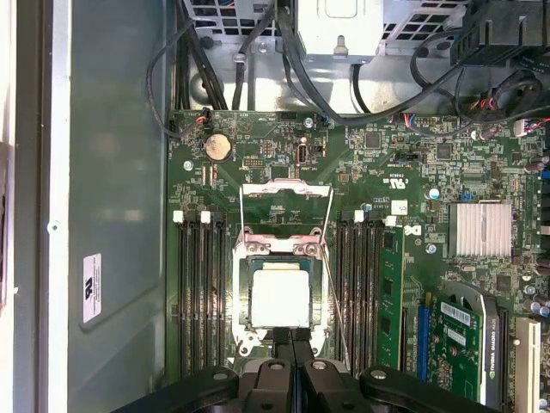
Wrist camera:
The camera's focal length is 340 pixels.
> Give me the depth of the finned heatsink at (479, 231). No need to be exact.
26 cm.
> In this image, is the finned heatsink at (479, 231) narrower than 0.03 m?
No.
